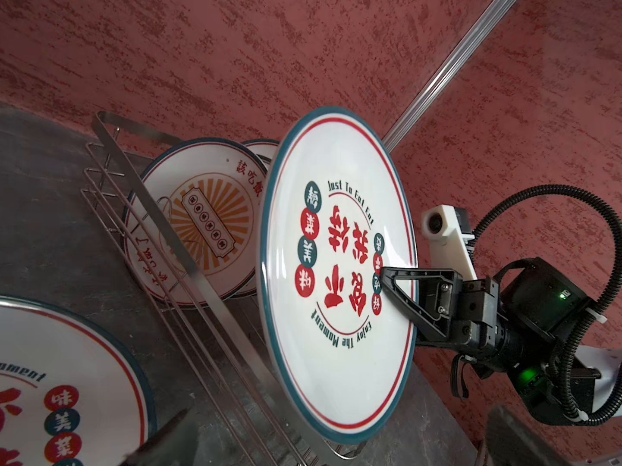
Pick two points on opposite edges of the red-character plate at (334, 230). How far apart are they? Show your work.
Actual size ≈ 18.4 cm
Edge pixels: (331, 439), (342, 109)
Size in the image = √((342 − 331)² + (439 − 109)²) = 330 px
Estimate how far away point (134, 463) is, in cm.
7.0
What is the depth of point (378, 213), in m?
0.252
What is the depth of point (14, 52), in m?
0.370
